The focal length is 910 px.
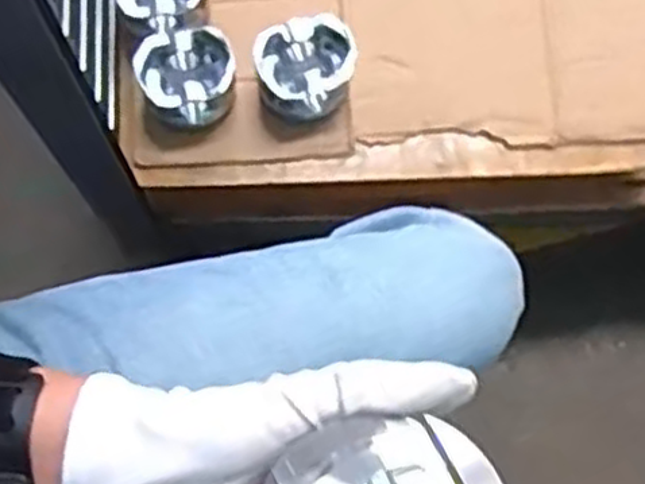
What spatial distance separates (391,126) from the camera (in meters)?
0.853

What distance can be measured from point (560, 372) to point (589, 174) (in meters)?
0.318

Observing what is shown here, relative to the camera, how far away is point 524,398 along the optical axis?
107.3 centimetres

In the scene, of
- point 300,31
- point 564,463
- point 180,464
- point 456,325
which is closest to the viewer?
point 180,464

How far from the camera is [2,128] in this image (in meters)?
1.089

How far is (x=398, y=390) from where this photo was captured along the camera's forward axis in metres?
0.311

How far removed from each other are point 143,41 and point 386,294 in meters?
0.392

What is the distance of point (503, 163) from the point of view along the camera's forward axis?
84.3cm

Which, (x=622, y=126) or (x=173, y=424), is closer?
(x=173, y=424)

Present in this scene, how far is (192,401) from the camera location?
332mm

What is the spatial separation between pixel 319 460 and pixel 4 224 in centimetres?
94.1

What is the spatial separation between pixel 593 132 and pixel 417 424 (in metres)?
0.590

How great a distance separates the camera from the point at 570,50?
34.60 inches

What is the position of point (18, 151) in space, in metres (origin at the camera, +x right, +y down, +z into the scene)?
(-0.378, -0.112, 1.108)

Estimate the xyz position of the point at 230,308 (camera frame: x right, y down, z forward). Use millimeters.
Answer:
(-53, 38, 516)

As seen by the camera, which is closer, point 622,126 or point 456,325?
point 456,325

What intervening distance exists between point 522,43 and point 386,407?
642 millimetres

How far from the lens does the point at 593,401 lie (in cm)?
108.3

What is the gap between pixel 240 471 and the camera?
317mm

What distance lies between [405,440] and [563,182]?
58.4 cm

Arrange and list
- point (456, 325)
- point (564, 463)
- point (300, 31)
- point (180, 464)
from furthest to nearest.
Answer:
point (564, 463) > point (300, 31) > point (456, 325) > point (180, 464)

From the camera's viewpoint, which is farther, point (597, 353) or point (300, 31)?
point (597, 353)

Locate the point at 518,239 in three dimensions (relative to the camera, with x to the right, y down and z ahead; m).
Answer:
(0.228, -0.001, 1.085)
